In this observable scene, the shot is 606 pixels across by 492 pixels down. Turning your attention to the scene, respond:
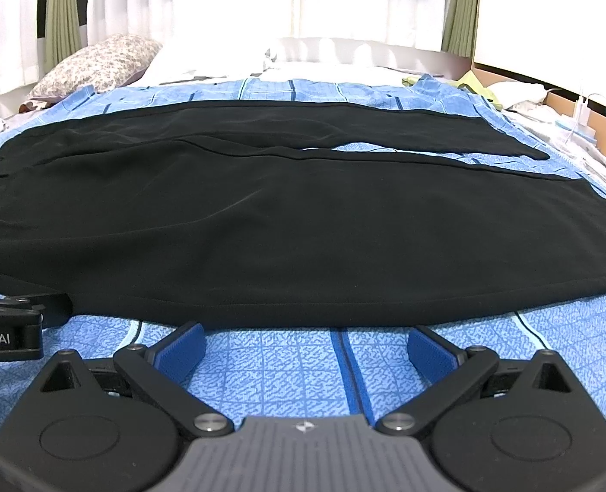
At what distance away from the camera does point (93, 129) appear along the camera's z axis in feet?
1.42

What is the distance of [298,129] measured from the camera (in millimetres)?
389

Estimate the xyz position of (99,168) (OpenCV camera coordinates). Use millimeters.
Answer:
(-204, -79, 271)

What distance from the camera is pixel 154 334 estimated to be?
14.1cm

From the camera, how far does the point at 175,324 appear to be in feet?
0.48

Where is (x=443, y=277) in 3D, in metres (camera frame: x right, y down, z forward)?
(0.083, 0.018, 0.178)

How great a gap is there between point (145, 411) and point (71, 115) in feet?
2.64

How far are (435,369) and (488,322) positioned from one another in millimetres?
70

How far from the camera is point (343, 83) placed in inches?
28.07

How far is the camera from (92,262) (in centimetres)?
16.8

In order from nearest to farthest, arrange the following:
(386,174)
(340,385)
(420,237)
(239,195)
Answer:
(340,385) < (420,237) < (239,195) < (386,174)

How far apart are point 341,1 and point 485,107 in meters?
1.18

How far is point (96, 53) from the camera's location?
3.052 ft

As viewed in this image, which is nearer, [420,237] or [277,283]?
[277,283]

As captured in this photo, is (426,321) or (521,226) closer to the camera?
(426,321)

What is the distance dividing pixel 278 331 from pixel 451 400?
0.321ft

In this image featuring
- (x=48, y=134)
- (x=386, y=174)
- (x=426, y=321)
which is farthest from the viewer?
(x=48, y=134)

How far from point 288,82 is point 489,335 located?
2.177 ft

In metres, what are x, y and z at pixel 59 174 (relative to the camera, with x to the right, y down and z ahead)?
(-0.267, -0.080, 0.273)

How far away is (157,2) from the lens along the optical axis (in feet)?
4.00

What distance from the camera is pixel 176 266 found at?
0.17 m

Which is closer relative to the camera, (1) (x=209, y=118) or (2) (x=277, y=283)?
(2) (x=277, y=283)

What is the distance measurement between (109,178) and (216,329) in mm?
214
